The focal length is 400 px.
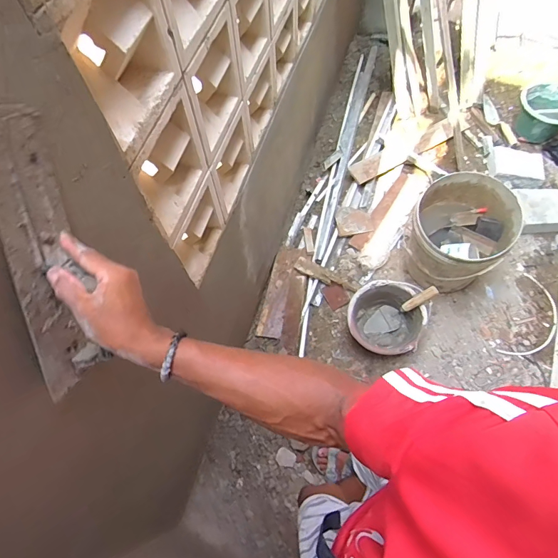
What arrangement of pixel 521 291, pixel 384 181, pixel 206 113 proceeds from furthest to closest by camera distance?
pixel 384 181 → pixel 521 291 → pixel 206 113

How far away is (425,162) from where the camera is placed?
5.304ft

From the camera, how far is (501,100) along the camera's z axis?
5.560 feet

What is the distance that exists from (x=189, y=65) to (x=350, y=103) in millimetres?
1363

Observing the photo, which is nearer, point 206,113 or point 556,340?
point 206,113

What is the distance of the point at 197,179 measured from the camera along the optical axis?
2.408 feet

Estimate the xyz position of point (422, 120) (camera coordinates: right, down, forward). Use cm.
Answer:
(63.2, -69.8, 175.7)

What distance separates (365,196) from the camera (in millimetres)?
1580

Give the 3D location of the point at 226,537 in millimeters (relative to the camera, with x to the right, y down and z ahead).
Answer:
(-153, 750, 1147)

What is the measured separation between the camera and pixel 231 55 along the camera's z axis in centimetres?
74.3

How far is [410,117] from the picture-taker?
5.641ft

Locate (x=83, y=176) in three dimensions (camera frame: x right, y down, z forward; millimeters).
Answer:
(-219, -115, 448)

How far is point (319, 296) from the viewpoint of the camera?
1.44 metres

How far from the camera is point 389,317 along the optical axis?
131.2cm

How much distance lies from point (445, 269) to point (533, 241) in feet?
1.70

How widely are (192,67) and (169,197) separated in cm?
20.7

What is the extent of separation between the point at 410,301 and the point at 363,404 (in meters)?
0.94

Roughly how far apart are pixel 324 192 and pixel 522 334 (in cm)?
88.5

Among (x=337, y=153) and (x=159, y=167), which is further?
(x=337, y=153)

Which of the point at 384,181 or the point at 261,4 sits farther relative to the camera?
the point at 384,181

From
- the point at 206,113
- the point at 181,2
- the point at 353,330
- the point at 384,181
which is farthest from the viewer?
the point at 384,181

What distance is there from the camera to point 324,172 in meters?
1.66

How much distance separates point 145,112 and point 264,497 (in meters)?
1.11
